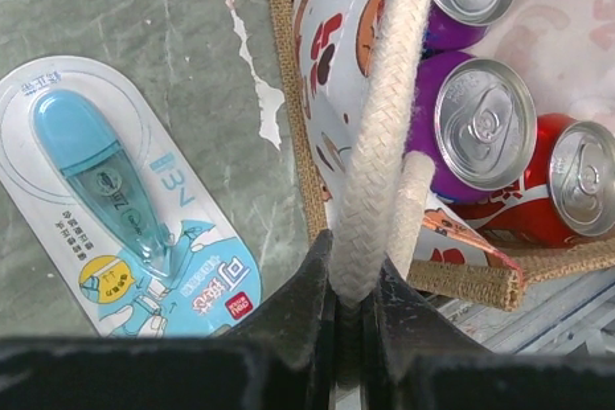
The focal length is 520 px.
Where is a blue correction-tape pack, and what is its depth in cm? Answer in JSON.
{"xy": [151, 258], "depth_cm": 24.1}
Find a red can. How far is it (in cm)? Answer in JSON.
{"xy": [568, 199], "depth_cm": 23.1}
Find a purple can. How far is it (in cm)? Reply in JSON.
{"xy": [474, 122], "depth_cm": 20.6}
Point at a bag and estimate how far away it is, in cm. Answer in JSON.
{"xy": [610, 33], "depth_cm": 26.3}
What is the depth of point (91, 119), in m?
0.23
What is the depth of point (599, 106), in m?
0.27
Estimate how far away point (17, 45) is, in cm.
22.7
